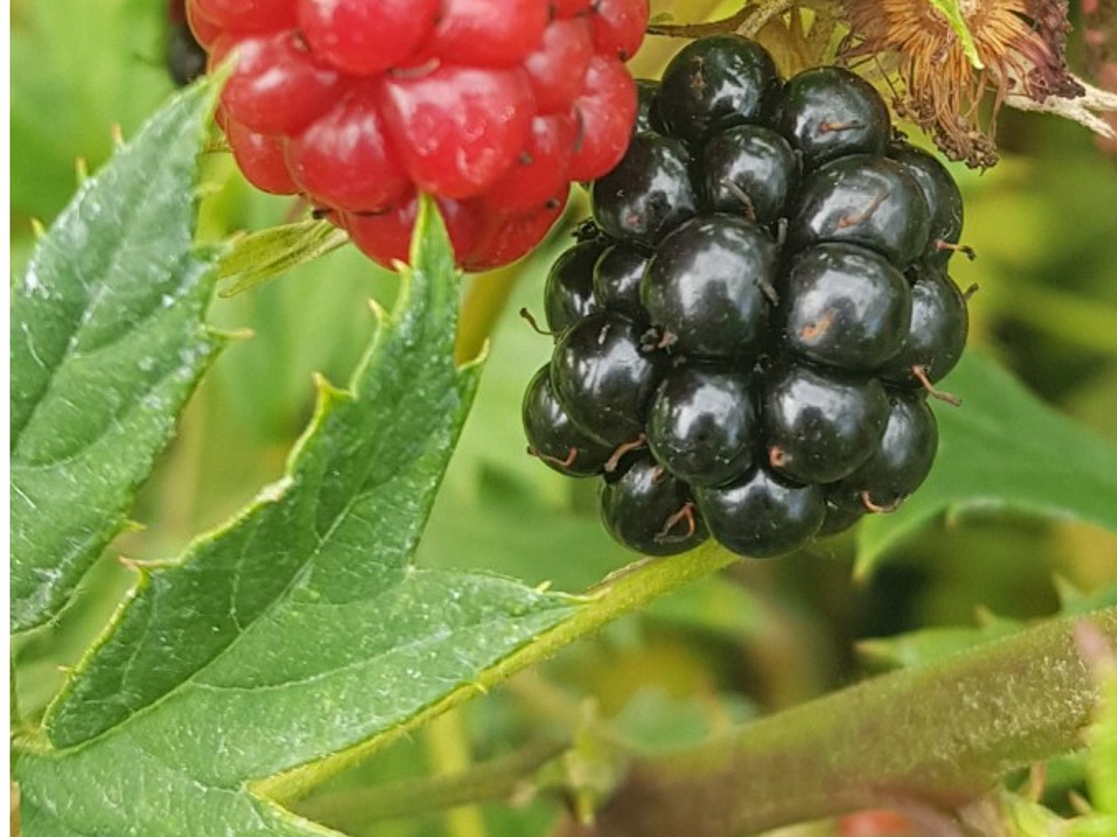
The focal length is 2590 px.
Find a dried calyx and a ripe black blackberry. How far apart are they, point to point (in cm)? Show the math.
Dried calyx: pixel (986, 9), depth: about 12.8 cm
Ripe black blackberry: pixel (750, 313), depth: about 11.8 cm
Gap in the image plane: about 1.9 cm
Depth gap = 12.8 - 11.8 = 1.0 cm
Total distance = sqrt(gap in the image plane^2 + depth gap^2) = sqrt(1.9^2 + 1.0^2) = 2.1 cm
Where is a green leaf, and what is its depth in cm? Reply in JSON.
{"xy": [104, 353], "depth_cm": 11.1}
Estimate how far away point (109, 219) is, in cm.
10.8
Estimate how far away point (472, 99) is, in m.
0.112
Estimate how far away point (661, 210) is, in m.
0.121
